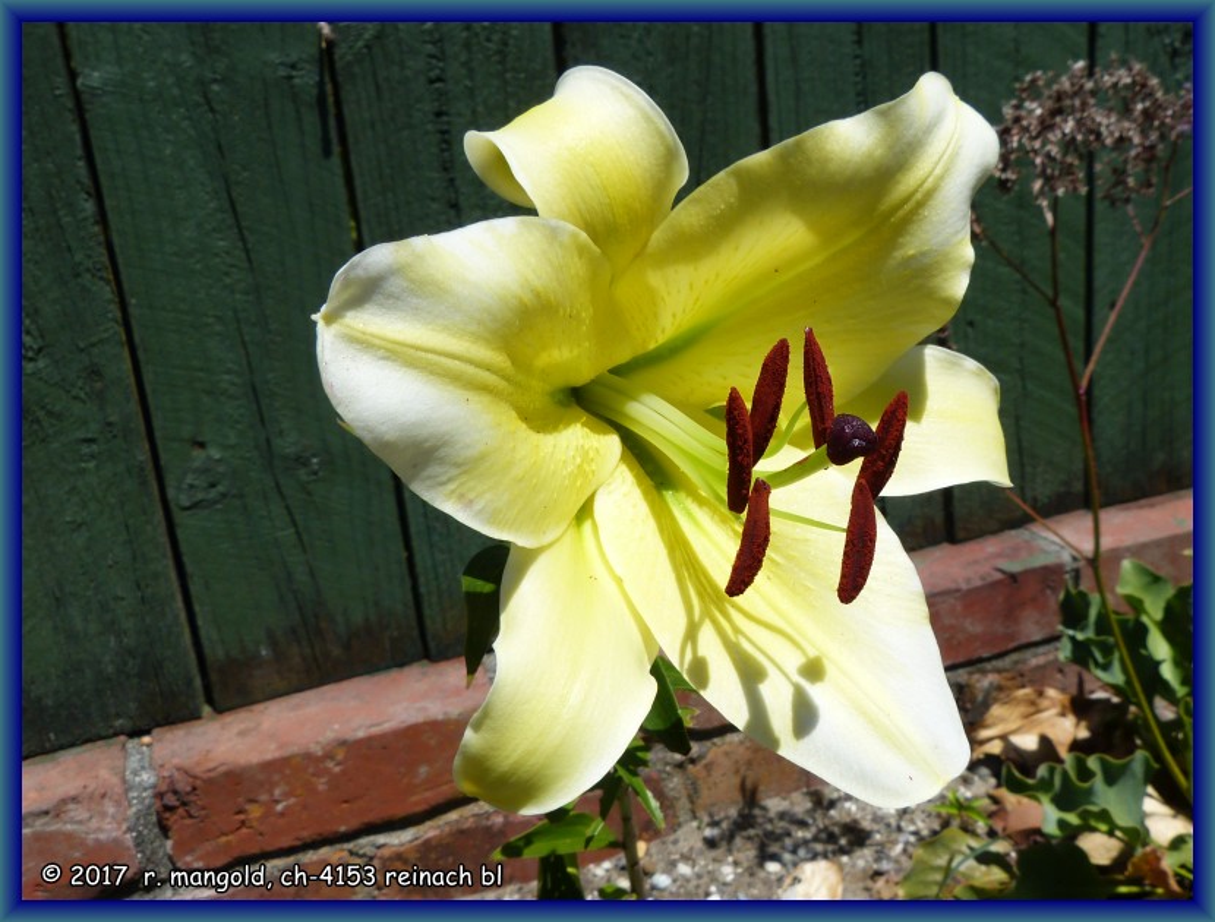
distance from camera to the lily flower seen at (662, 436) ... 0.602 m
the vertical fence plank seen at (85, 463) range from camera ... 0.926 m
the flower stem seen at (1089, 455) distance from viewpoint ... 0.865 m
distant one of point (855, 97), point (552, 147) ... point (855, 97)
